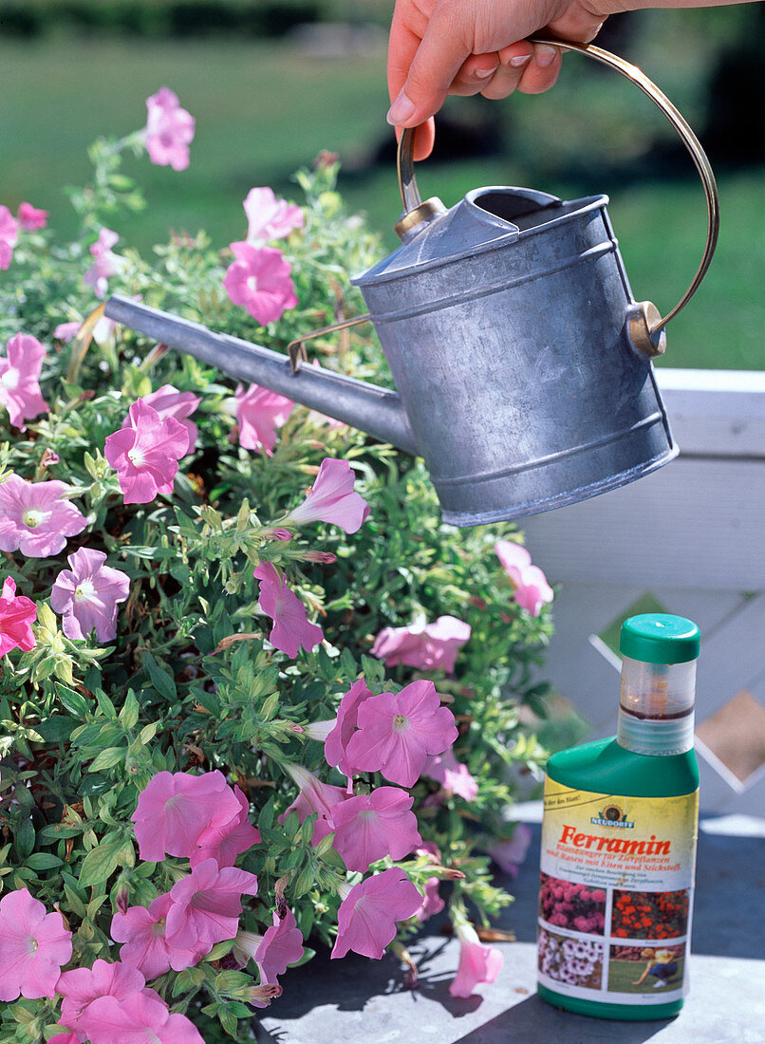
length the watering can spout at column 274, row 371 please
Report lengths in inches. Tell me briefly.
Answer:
About 8.0 in, I think.
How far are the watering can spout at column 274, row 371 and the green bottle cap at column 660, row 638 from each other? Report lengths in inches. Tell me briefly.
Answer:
Approximately 11.0 in.
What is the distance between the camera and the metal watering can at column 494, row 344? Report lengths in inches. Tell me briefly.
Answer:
Roughly 40.3 in from the viewpoint.
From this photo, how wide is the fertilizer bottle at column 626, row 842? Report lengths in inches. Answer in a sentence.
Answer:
I'd put it at 3.6 in.
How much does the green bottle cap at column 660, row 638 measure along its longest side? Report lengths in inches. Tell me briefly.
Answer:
Looks like 1.8 in.
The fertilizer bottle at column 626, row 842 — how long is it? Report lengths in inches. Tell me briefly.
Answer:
Estimated 9.4 in.
